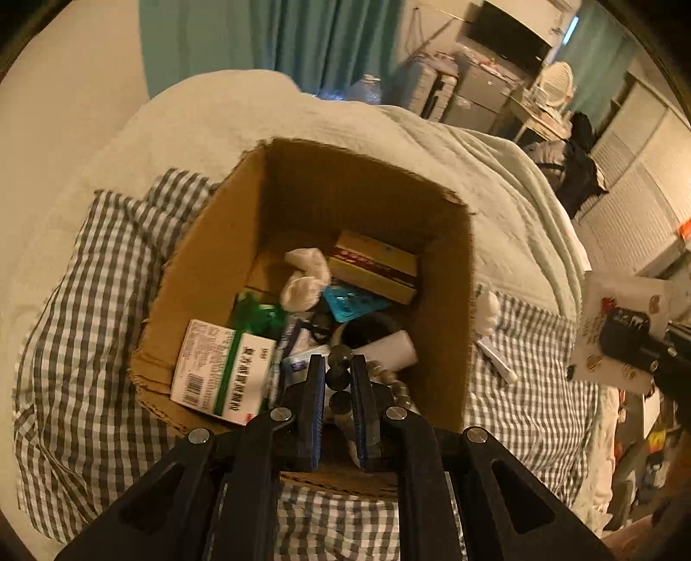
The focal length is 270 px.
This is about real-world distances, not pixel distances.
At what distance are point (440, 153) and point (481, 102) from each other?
5.242 feet

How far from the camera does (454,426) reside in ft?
0.52

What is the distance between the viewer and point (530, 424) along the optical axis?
294mm

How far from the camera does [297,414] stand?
8.4cm

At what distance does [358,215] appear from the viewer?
0.30 metres

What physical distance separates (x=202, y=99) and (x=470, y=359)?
654 millimetres

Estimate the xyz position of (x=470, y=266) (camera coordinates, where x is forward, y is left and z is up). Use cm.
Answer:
(20.7, -11.7, 2.5)

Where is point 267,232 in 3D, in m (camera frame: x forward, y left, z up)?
(0.338, 0.089, 0.083)

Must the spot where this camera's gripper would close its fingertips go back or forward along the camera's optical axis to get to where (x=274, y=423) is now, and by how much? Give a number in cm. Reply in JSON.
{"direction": "back", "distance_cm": 5.4}

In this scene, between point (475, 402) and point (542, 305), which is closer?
point (475, 402)

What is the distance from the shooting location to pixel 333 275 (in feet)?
0.97

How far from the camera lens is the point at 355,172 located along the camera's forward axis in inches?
9.77

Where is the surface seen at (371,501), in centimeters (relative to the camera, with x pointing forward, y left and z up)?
(23.4, -4.2, -23.4)

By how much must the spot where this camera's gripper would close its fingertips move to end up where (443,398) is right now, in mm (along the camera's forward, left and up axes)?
(56, -86, -47)

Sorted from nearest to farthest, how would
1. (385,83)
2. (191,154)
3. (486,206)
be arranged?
1. (191,154)
2. (486,206)
3. (385,83)

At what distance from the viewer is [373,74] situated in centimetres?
154.2

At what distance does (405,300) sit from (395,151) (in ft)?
1.17

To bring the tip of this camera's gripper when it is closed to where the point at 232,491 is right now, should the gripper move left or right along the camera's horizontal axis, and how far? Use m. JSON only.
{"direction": "left", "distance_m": 0.024}

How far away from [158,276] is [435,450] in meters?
0.33

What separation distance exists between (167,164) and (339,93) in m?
1.91

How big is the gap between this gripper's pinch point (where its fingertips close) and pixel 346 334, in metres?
0.15

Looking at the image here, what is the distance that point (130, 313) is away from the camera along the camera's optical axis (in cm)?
22.6

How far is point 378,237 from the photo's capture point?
33.1cm

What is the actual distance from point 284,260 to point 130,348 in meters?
0.22

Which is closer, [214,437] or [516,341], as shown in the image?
[214,437]

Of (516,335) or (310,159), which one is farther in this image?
(516,335)

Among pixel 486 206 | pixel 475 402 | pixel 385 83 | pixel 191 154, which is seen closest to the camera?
pixel 475 402
